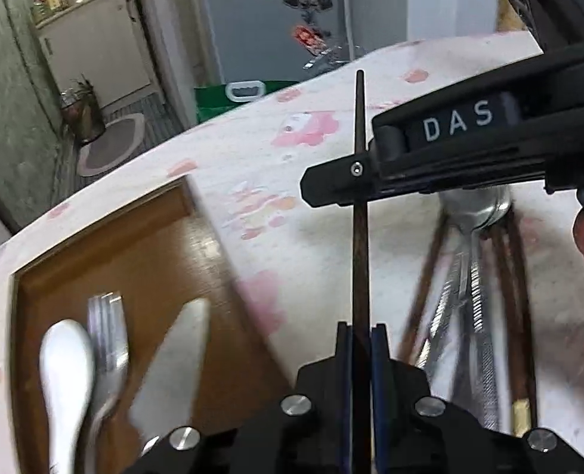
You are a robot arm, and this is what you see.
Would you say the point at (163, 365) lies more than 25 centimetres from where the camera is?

no

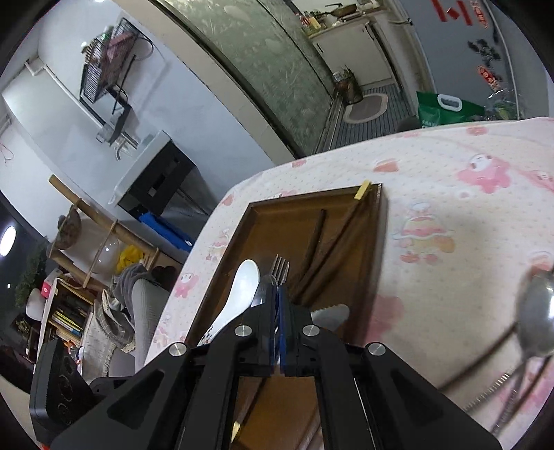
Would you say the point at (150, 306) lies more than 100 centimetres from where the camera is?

no

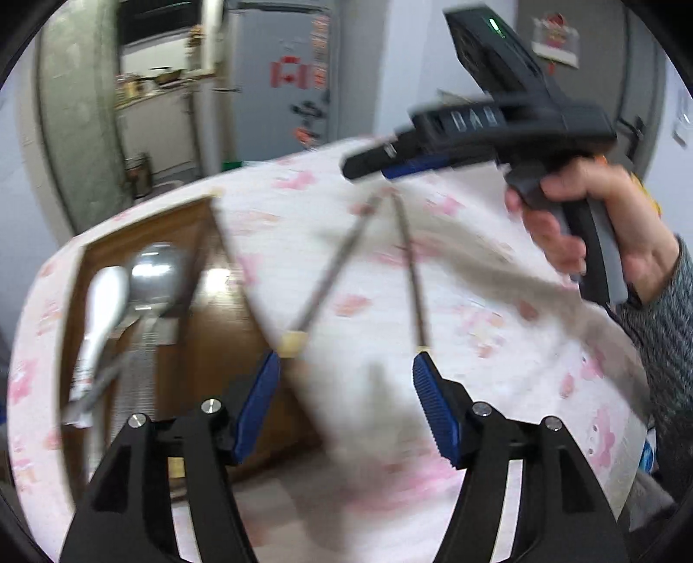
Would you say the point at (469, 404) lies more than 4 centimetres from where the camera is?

yes

